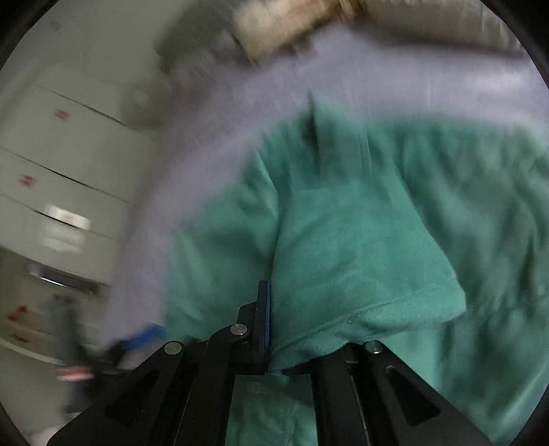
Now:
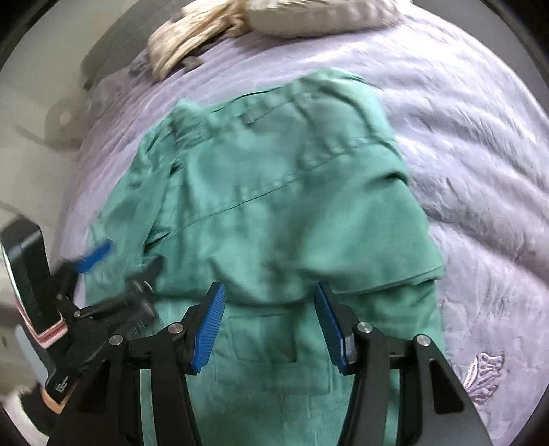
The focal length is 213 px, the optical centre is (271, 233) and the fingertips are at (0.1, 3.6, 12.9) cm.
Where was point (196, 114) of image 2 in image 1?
[352, 127]
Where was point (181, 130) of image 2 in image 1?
[330, 145]
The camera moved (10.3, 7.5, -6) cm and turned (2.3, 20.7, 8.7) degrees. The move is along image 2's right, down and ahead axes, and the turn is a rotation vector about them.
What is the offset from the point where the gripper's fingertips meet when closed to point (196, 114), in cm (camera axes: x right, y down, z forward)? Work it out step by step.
Match in image 1: (352, 127)
Lens distortion: too large to triangulate
Depth ≈ 25.4 cm
Right of the camera ≈ -10.6 cm
Down from the camera ≈ -16.9 cm
Offset = (right, down, depth) - fingertips = (-10.6, -16.9, 25.4) - (0.1, 3.6, 12.9) = (-10.7, -20.5, 12.5) cm
If I closed now, would that point be between the fingertips? no
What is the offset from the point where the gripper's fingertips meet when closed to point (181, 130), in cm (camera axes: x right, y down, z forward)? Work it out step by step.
Match in image 1: (330, 145)
Lens distortion: too large to triangulate
Depth ≈ 25.3 cm
Right of the camera ≈ -12.6 cm
Down from the camera ≈ -14.3 cm
Offset = (right, down, depth) - fingertips = (-12.6, -14.3, 25.3) - (0.1, 3.6, 12.9) = (-12.7, -17.9, 12.4) cm
If I closed now, would that point be between the fingertips? no
